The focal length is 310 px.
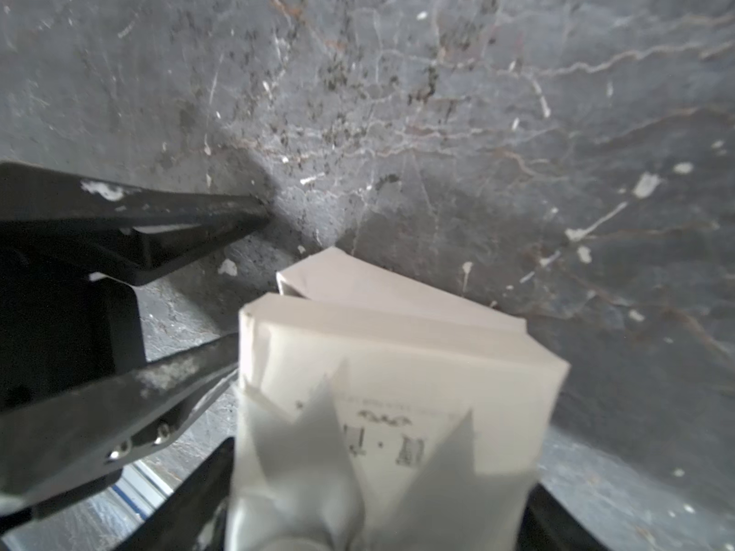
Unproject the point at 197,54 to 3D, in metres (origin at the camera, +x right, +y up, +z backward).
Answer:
(-0.068, 0.083, -0.124)

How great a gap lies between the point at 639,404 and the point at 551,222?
0.188 feet

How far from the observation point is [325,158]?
0.372ft

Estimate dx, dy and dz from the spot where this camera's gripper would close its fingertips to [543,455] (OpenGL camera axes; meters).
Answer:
(0.057, -0.008, -0.014)

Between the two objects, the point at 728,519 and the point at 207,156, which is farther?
the point at 207,156

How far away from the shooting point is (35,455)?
0.076 meters

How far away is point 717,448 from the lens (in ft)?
0.287

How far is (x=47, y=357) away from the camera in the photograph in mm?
98

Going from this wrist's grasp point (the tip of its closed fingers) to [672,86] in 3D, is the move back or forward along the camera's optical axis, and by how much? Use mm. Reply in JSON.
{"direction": "back", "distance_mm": 21}

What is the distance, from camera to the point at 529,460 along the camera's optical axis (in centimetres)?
6.5

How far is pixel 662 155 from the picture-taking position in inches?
3.03

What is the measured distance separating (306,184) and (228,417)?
0.446 ft

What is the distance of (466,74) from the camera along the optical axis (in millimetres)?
89

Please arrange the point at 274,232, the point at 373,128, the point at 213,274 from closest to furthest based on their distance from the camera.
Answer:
the point at 373,128, the point at 274,232, the point at 213,274

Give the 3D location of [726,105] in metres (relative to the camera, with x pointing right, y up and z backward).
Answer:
(0.081, 0.036, -0.071)

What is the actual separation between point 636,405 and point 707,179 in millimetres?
61

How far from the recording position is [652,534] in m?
0.100

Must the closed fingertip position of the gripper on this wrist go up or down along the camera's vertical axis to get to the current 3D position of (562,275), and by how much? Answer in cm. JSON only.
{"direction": "up", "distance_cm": 5.1}

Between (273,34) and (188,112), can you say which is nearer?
(273,34)

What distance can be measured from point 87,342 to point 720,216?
0.201 metres

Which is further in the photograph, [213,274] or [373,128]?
[213,274]

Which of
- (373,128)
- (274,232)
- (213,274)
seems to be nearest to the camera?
(373,128)

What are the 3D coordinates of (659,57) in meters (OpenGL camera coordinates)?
(0.068, 0.048, -0.073)

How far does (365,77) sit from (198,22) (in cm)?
7.6

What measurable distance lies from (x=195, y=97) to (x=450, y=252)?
0.122m

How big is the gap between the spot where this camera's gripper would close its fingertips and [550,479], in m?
0.064

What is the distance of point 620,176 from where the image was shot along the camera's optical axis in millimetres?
81
